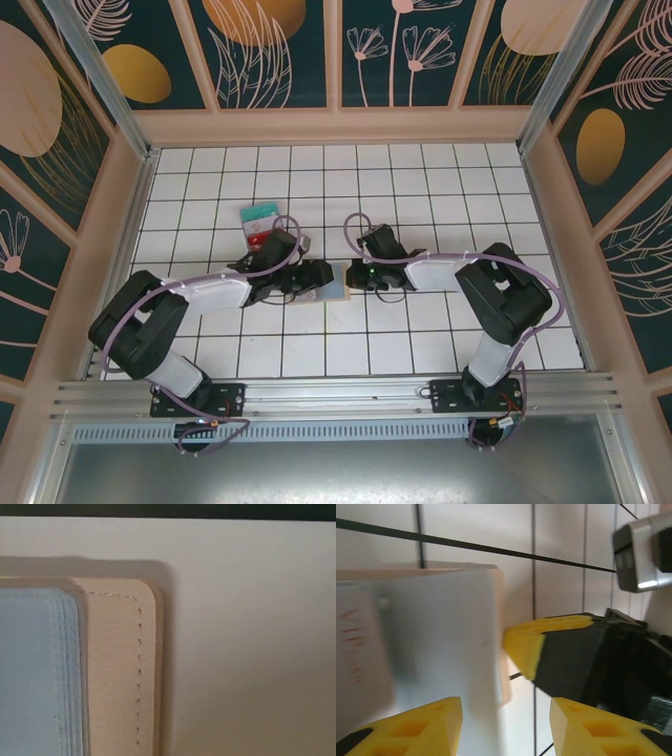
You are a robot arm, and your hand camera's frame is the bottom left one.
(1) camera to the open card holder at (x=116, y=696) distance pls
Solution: 0.089 m
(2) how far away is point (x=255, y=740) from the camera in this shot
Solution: 0.081 m
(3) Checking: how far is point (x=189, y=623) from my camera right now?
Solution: 0.086 m
